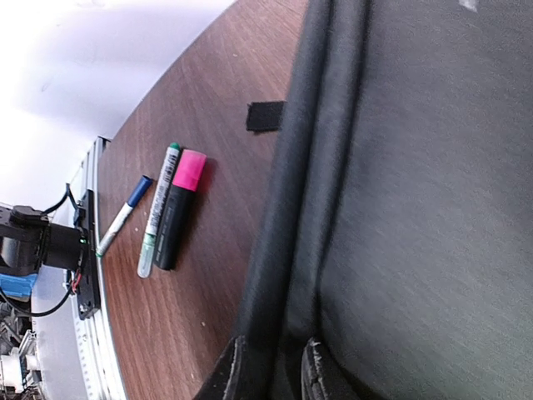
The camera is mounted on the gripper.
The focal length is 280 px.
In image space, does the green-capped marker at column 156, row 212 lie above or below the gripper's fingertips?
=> In the 2D image, the green-capped marker at column 156, row 212 is above the gripper's fingertips.
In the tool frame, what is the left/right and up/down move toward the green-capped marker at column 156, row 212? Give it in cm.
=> Aligning the claw with the green-capped marker at column 156, row 212 in the end effector's frame takes 11.1 cm left and 2.8 cm down.
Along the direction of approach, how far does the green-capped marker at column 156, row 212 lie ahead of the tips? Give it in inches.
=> The along-axis distance from the fingertips to the green-capped marker at column 156, row 212 works out to 6.6 in.
